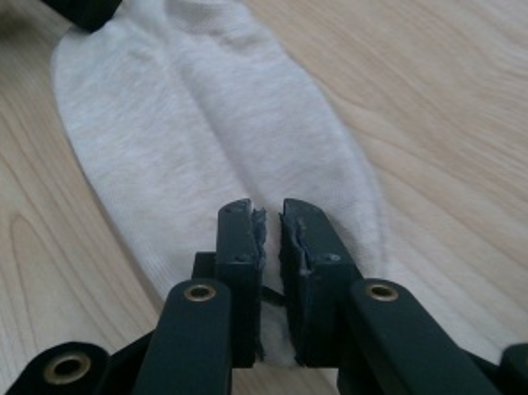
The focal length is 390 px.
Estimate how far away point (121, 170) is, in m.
0.14
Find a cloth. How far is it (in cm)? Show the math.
Pixel: (204, 128)
Edges: (112, 220), (323, 97)
Size in the image = √((323 − 112)² + (220 − 97)²) = 244 px
Physical size ≈ 8.3 cm
Depth = focal length × physical size / size in the image = 390 × 8.3 / 244 = 13.3 cm
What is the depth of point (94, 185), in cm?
14.1
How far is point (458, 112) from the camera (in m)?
0.14
